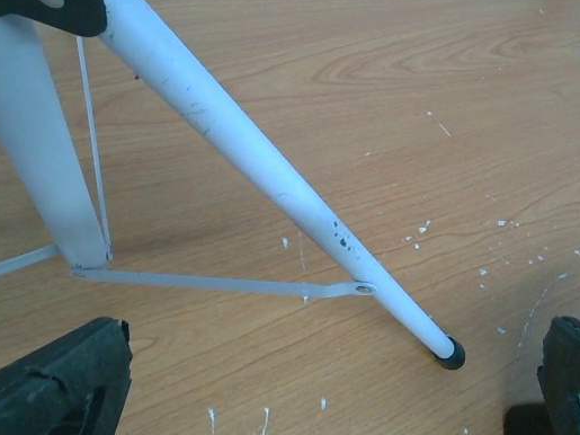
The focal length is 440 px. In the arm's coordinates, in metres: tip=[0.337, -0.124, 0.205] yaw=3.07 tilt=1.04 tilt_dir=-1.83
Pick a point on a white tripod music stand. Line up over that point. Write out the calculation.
White tripod music stand: at (11, 81)
Going straight down, the gripper lands at: (231, 422)
Gap right in the image: about -0.084 m
Gap up in the image: about 0.059 m
Image right, in the arm's axes = (cos(yaw), sin(yaw)) = (cos(3.07), sin(3.07)) = (-0.997, 0.072)
Image up, in the arm's axes = (-sin(yaw), cos(yaw)) = (-0.072, -0.997)
Move = gap right * image right + gap up * image up = -0.084 * (-0.997, 0.072) + 0.059 * (-0.072, -0.997) = (0.080, -0.065) m
New position = tip + move = (0.337, -0.124) + (0.080, -0.065) = (0.417, -0.189) m
Distance to move = sqrt(0.080^2 + (-0.065)^2) = 0.103 m
Already lined up (within 0.02 m)? 0.103 >= 0.02, so no
